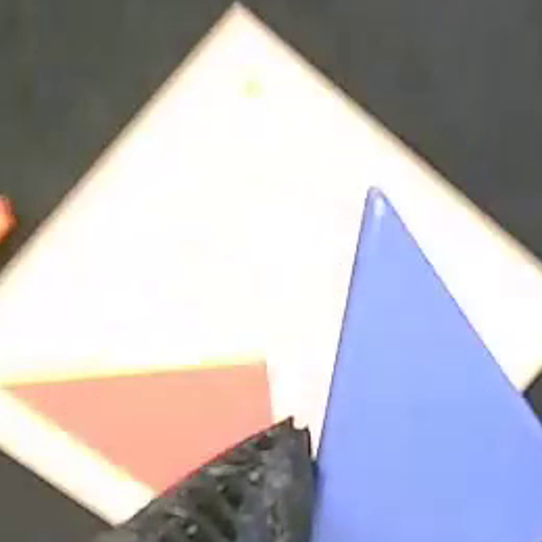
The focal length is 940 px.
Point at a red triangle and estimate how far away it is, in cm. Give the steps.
Pixel: (157, 424)
Endpoints: (136, 374), (146, 484)
Apparent size = √((146 − 136)² + (484 − 374)²) = 110 px
Real size ≈ 3.0 cm
Distance = focal length × real size ÷ apparent size = 940 × 3.0 ÷ 110 = 25.6 cm
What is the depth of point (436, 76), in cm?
24.9
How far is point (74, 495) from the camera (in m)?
0.246
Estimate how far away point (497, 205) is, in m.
0.258
